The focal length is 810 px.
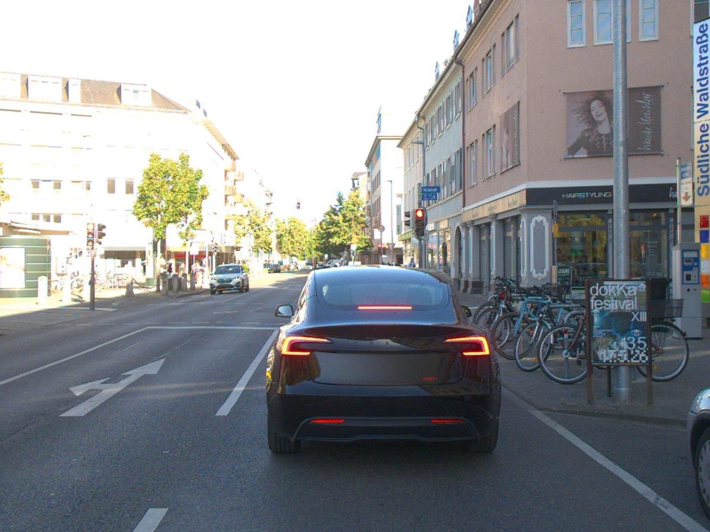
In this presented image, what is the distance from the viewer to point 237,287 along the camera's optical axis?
44.5 metres

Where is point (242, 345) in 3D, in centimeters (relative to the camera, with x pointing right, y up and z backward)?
(-205, -138, -1477)

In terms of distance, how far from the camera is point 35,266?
36.7 meters

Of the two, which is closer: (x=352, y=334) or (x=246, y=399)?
(x=352, y=334)

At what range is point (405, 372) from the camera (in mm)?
5745

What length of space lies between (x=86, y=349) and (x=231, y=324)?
16.2 ft

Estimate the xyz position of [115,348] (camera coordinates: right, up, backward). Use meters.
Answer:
(-4.39, -1.45, -14.80)

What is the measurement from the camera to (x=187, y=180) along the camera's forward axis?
1760 inches

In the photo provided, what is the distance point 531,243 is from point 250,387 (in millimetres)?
18973

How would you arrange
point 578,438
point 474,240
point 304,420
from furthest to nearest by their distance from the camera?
1. point 474,240
2. point 578,438
3. point 304,420

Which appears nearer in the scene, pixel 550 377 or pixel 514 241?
pixel 550 377

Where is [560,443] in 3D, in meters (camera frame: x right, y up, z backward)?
(1.74, -1.43, -6.82)

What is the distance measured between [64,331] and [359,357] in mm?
15681

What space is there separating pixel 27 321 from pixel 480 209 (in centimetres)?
1939

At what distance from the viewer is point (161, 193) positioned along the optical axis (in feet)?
146

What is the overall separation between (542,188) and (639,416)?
1997 cm

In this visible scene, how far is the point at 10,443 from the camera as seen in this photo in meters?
6.87

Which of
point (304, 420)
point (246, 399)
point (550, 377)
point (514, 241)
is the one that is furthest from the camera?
point (514, 241)

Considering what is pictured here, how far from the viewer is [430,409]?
568 centimetres

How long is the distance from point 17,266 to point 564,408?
32.6 meters

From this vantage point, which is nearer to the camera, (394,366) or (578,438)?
(394,366)

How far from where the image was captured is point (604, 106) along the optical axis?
1048 inches

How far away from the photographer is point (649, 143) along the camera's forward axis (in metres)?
26.1
